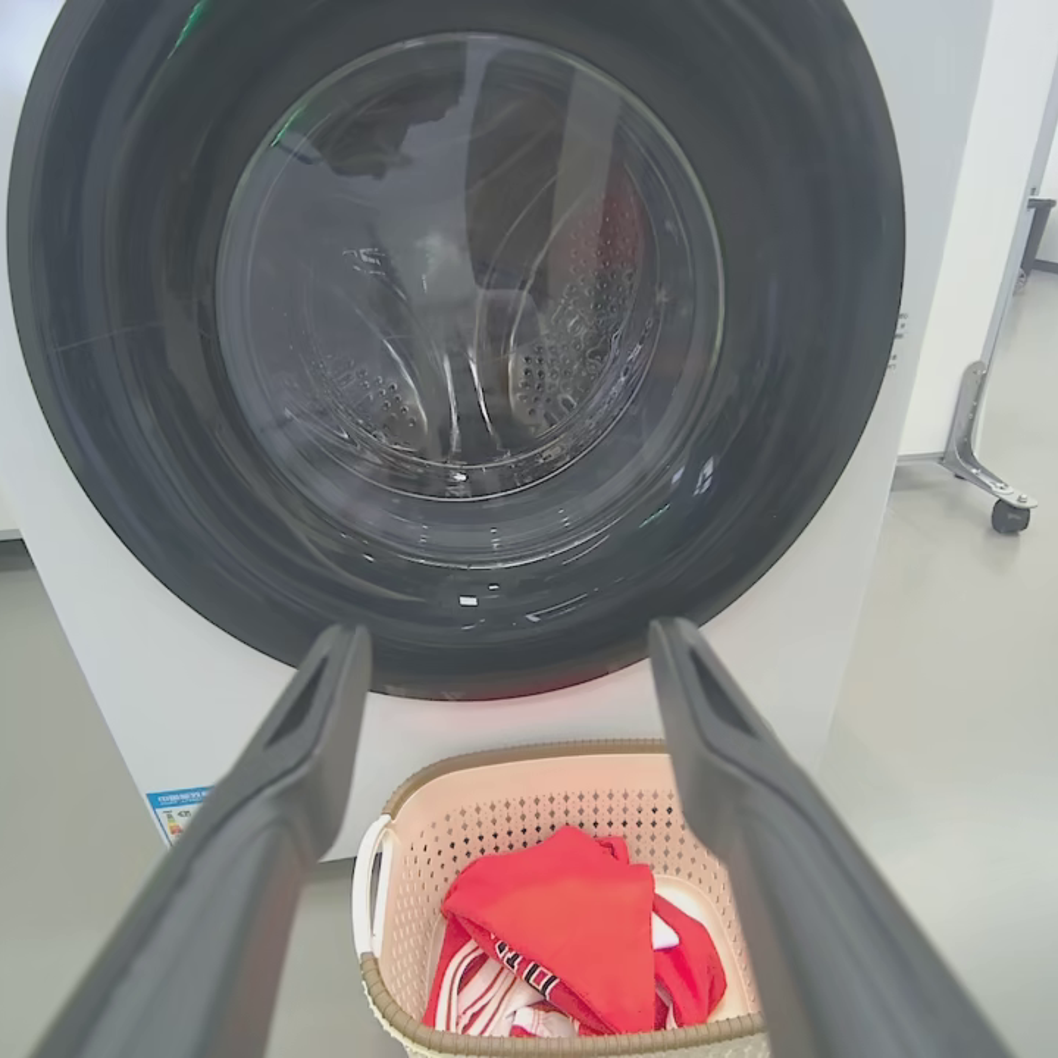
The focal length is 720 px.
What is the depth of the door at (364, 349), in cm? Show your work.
Actual size ≈ 44.8 cm
Edge pixels: (22, 349), (888, 349)
Size in the image = 888 − 22 = 866 px
Depth = focal length × actual size / size in the image = 720 × 44.8 / 866 = 37.2 cm
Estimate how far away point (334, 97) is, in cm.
35.1
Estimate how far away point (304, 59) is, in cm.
33.4
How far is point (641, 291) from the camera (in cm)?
43.2
